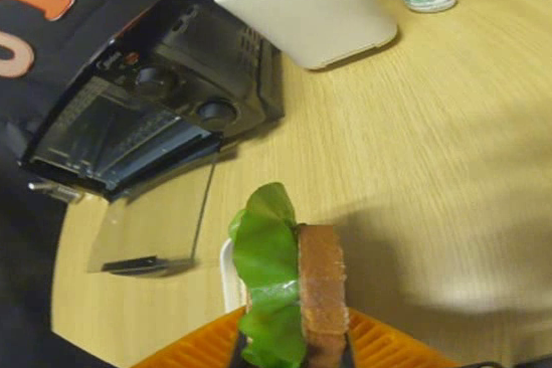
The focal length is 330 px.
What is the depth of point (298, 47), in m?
0.30
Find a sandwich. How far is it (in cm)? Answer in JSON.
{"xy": [296, 293], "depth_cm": 11.3}
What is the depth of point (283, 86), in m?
0.36
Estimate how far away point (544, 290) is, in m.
0.13
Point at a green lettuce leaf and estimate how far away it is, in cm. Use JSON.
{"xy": [264, 330], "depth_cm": 10.3}
